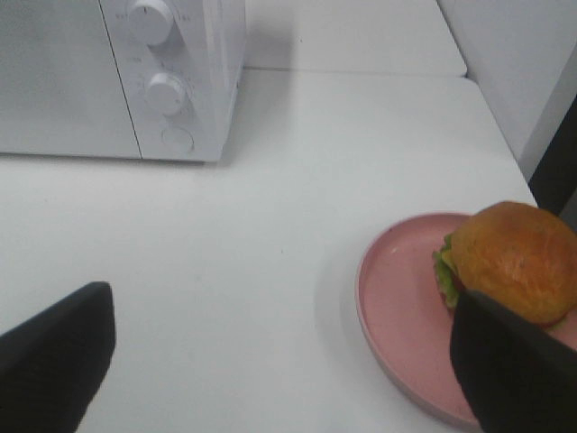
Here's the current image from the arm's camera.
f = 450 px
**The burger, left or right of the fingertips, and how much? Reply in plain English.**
To be in line with the burger, the fingertips should slide 16.0 cm right.

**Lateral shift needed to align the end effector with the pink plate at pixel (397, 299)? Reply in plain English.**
Compared with the fingertips, the pink plate sits off to the side by 10.0 cm right.

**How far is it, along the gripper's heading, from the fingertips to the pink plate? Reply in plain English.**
To be level with the pink plate, the gripper must still advance 23.7 cm.

